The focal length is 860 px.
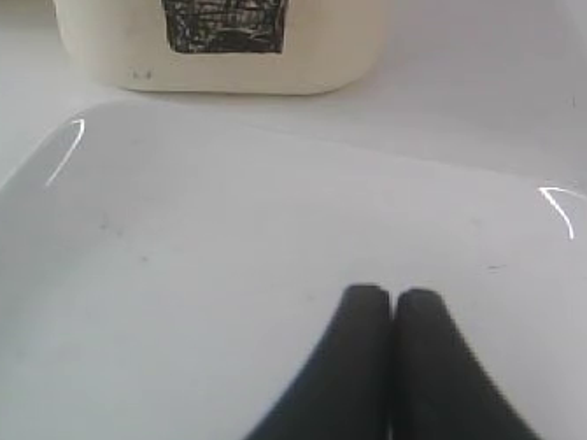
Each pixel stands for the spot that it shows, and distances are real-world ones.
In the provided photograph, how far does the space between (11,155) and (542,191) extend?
0.243m

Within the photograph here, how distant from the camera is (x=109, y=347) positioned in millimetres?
331

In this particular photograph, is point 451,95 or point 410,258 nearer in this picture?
point 410,258

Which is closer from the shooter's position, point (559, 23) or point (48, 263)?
point (48, 263)

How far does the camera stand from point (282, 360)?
32.6 cm

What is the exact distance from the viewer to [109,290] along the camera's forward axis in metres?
0.351

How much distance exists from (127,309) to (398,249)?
0.363 ft

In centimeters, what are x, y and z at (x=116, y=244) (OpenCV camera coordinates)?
(-7.1, 0.9, 36.9)

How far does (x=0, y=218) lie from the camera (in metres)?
0.375

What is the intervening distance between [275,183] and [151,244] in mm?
63

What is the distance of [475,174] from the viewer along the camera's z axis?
0.399 meters

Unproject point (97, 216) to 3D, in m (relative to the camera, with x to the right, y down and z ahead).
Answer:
(-0.082, -0.002, 0.381)

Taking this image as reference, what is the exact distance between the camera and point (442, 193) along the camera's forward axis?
39.1cm

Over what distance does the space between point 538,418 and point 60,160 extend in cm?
23.6

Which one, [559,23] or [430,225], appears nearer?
[430,225]

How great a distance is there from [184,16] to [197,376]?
0.568 ft

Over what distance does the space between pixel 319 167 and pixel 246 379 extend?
0.120m

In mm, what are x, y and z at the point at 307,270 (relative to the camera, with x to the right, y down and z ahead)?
(6, 20, 359)

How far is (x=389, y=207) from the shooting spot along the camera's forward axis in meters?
0.386

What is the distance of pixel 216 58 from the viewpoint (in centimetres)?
42.8

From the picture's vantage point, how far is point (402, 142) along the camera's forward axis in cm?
42.4
